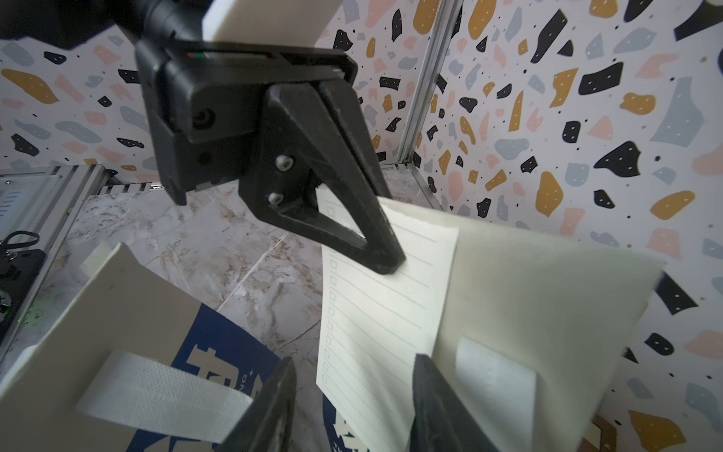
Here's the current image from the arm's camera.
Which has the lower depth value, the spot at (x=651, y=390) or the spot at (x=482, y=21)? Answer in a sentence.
Between the spot at (x=651, y=390) and the spot at (x=482, y=21), the one closer to the camera is the spot at (x=651, y=390).
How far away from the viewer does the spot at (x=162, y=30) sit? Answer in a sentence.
The spot at (x=162, y=30) has a depth from the camera of 10.5 cm.
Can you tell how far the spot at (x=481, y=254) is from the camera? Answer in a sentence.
The camera sees the spot at (x=481, y=254) at a depth of 8.5 cm.
